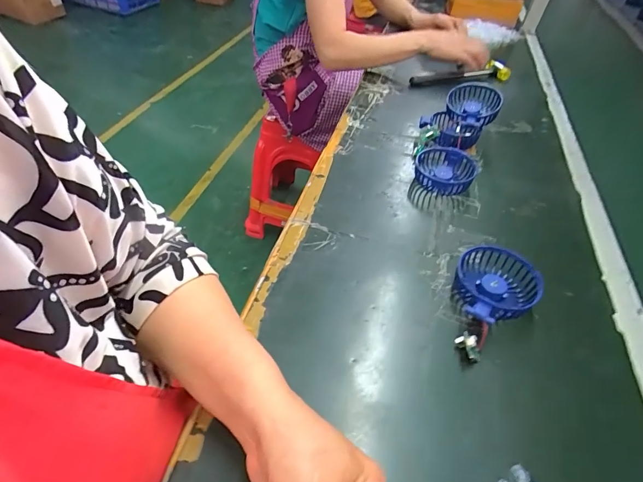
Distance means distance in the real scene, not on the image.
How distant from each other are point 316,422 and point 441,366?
171 mm

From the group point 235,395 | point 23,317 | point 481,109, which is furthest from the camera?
point 481,109

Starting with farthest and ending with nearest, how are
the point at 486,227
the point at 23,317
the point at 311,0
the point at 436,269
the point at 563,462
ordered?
the point at 311,0 > the point at 486,227 > the point at 436,269 > the point at 563,462 > the point at 23,317

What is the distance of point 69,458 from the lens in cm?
21.1

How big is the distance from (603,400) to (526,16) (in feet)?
3.693

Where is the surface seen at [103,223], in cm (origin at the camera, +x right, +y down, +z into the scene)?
(-14.2, -1.2, 24.9)

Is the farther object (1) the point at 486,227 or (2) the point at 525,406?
(1) the point at 486,227

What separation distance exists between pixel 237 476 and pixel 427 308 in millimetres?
250

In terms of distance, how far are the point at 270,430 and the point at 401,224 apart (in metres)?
0.338

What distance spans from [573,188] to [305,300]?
43.5cm

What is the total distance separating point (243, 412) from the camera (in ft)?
0.881

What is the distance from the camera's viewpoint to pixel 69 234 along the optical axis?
222 mm

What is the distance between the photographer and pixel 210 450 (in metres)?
0.318

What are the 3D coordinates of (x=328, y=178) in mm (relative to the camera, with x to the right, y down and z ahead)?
(10, -95, 580)

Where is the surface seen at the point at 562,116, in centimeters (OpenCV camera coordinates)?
(47.6, -24.5, 75.4)

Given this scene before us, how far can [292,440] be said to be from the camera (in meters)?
0.241

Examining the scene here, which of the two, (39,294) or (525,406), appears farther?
(525,406)

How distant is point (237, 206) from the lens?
5.039 ft

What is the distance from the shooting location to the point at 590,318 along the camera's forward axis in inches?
16.49

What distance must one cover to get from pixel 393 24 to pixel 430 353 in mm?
1018

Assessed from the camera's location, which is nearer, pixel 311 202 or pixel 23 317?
pixel 23 317

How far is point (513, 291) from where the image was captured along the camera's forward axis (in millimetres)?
427

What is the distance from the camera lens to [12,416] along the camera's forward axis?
7.29 inches
